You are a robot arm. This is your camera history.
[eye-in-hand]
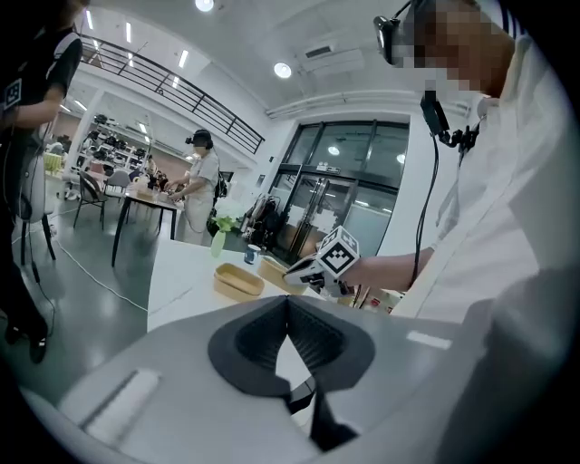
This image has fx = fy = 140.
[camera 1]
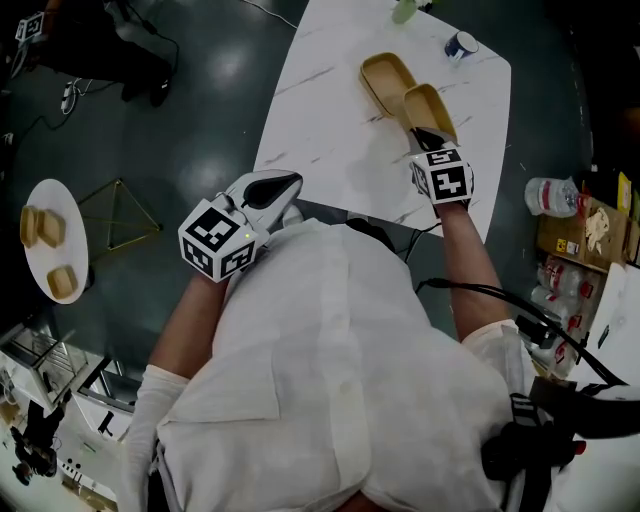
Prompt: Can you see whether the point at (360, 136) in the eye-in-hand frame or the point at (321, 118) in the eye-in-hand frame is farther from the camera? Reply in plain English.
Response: Between the point at (360, 136) in the eye-in-hand frame and the point at (321, 118) in the eye-in-hand frame, the more distant from the lens is the point at (321, 118) in the eye-in-hand frame.

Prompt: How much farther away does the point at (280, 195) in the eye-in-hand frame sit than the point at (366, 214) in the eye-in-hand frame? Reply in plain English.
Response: The additional distance from the camera to the point at (280, 195) in the eye-in-hand frame, beyond the point at (366, 214) in the eye-in-hand frame, is 128 centimeters.

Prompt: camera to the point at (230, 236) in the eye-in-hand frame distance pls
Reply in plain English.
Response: In camera coordinates, the point at (230, 236) in the eye-in-hand frame has a depth of 370 centimeters.

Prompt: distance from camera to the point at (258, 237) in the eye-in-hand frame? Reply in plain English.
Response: Measured from the camera, the point at (258, 237) in the eye-in-hand frame is 368 centimeters away.

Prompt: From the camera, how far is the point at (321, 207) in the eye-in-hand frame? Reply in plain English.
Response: The z-distance from the camera to the point at (321, 207) in the eye-in-hand frame is 334 centimeters.

